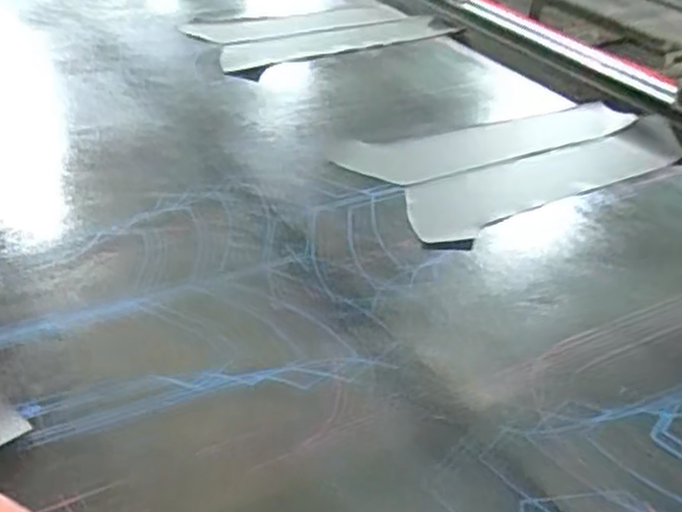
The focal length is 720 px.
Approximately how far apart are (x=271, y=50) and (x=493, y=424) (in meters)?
0.727

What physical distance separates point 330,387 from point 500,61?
0.686 meters

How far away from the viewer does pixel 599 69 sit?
107.7 centimetres

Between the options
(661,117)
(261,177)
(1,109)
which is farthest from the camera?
(1,109)

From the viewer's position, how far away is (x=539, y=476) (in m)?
0.513

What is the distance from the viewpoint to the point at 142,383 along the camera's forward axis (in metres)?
0.551

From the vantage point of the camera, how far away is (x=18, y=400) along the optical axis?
0.526 m

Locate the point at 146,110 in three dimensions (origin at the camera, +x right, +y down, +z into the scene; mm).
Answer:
(-249, -186, 918)

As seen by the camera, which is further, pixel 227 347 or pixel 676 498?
pixel 227 347

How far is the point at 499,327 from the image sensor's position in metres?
0.631

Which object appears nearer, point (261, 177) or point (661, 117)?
point (261, 177)

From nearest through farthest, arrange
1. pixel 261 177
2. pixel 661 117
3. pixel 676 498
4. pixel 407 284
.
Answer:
pixel 676 498 → pixel 407 284 → pixel 261 177 → pixel 661 117

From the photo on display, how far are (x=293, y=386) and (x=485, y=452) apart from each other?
0.150m

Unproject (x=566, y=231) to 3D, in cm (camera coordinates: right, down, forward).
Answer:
(22.2, -2.4, 74.3)

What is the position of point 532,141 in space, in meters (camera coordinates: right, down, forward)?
(0.228, -0.136, 0.896)

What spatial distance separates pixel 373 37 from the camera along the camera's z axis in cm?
115.7

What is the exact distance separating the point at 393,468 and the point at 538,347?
0.183m

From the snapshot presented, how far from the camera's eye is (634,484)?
515mm

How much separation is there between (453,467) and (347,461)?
7.5cm

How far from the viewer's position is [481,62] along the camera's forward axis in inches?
42.80

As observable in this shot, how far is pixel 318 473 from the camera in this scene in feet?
1.626

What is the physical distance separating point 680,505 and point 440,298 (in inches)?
9.70

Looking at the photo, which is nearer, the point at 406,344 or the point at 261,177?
the point at 406,344
